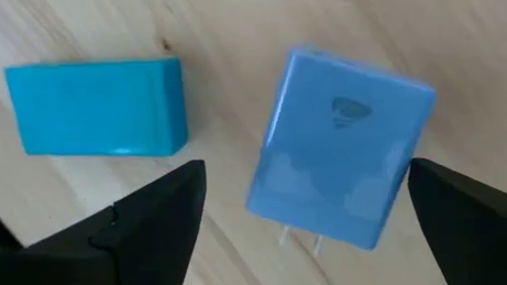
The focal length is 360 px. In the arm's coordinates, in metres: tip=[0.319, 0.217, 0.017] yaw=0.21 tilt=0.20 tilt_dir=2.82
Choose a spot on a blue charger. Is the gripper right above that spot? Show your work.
Blue charger: at (341, 161)
Where the gripper would land: (312, 174)
Offset right in the picture ≈ 0.009 m
Offset up in the picture ≈ 0.006 m
Picture right, in the arm's axes = (cos(yaw), sin(yaw)) = (cos(0.21), sin(0.21)) = (0.978, 0.208)
Picture up, in the arm's axes = (-sin(yaw), cos(yaw)) = (-0.208, 0.978)
Move = offset right × picture right + offset up × picture up = 0.009 × (0.978, 0.208) + 0.006 × (-0.208, 0.978) = (0.008, 0.008) m
New position = tip + move = (0.319, 0.217) + (0.008, 0.008) = (0.327, 0.225) m
Length of the move = √(0.008² + 0.008²) = 0.011 m
Lined up (within 0.02 m)? 0.011 < 0.02, so yes
